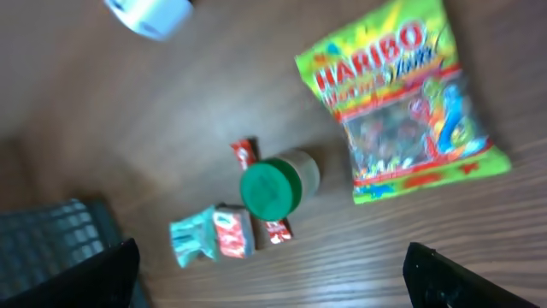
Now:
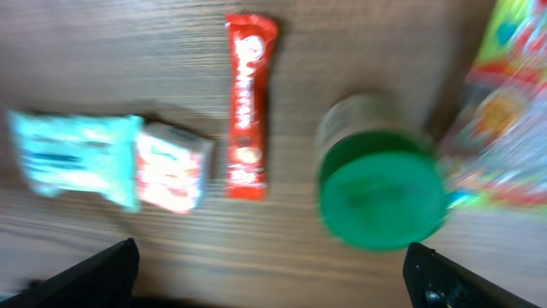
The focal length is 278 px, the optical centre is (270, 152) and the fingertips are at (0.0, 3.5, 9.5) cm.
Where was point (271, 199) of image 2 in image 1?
[294, 239]
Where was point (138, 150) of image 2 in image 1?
[214, 222]
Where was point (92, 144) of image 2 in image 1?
[196, 226]
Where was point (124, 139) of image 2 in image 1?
[208, 218]
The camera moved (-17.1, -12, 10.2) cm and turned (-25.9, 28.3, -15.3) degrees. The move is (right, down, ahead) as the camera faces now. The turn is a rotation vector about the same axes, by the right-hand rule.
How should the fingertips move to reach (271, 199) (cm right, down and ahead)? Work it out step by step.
Same point in image 1: (294, 239)
Lens distortion: small
Corrected for the turn = (294, 239) rotated by (25.9, -28.3, 15.3) degrees = (142, 95)
Disparity in x = 142 - 271 = -129 px
Pixels from centre = 142 - 270 = -128 px
Depth = (focal length * move right - pixels from centre * move ahead) / disparity = (278 * (-17.1) - (-128) * 10.2) / (-129) = (-4753.8 - (-1305.6)) / (-129) = -3448.2 / (-129) = 26.7 cm
Right of the camera = (x - centre x) * depth / focal length = (271 - 270) * 26.7 / 278 = 0.1 cm
Down from the camera = (y - centre y) * depth / focal length = (199 - 152) * 26.7 / 278 = 4.5 cm
Offset = (right, down, depth) - fingertips = (0.1, 4.5, 26.7) - (0.0, 3.5, 9.5) = (0.1, 1.0, 17.2) cm
If I closed now, would that point be between the fingertips? no
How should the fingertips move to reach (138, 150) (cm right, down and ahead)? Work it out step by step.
Same point in image 1: (214, 222)
Lens distortion: small
Corrected for the turn = (214, 222) rotated by (25.9, -28.3, 15.3) degrees = (34, 49)
Disparity in x = 34 - 138 = -104 px
Pixels from centre = 34 - 270 = -236 px
Depth = (focal length * move right - pixels from centre * move ahead) / disparity = (278 * (-17.1) - (-236) * 10.2) / (-104) = (-4753.8 - (-2407.2)) / (-104) = -2346.6 / (-104) = 22.6 cm
Right of the camera = (x - centre x) * depth / focal length = (138 - 270) * 22.6 / 278 = -10.7 cm
Down from the camera = (y - centre y) * depth / focal length = (150 - 152) * 22.6 / 278 = -0.2 cm
Offset = (right, down, depth) - fingertips = (-10.7, -0.2, 22.6) - (0.0, 3.5, 9.5) = (-10.7, -3.7, 13.1) cm
If I closed now, would that point be between the fingertips? no
